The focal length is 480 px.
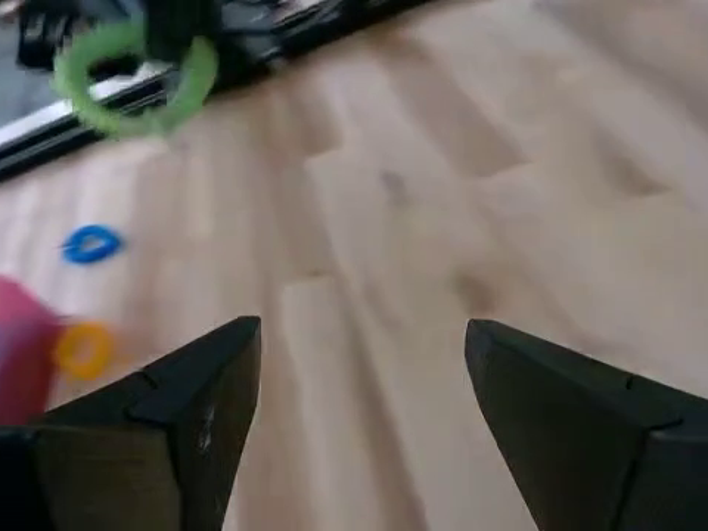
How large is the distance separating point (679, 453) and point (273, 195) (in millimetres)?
360

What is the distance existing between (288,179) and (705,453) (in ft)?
1.212

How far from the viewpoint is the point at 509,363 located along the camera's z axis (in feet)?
0.306

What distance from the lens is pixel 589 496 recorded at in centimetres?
7.2

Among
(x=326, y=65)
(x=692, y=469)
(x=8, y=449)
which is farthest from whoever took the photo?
(x=326, y=65)

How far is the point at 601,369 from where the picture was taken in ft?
0.258

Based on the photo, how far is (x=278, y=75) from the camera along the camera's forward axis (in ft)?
1.699

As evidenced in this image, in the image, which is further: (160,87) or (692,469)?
(160,87)

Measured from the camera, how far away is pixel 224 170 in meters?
0.438

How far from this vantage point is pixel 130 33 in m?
0.251

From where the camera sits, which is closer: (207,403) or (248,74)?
(207,403)

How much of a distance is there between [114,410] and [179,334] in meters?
0.280

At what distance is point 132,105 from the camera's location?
52.9cm

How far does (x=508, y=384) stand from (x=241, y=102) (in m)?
0.484

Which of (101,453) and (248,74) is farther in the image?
(248,74)

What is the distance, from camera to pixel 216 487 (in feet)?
0.282

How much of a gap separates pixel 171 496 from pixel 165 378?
1.7 centimetres

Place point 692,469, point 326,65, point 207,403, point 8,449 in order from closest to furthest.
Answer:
point 8,449 → point 692,469 → point 207,403 → point 326,65

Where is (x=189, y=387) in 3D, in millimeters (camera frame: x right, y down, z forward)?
(-25, 18, 69)

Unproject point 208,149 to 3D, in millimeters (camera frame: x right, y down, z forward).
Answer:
(-147, -117, 471)

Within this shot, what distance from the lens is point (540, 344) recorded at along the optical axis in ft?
0.293

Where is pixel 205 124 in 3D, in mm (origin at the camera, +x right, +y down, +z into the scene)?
(-161, -152, 506)
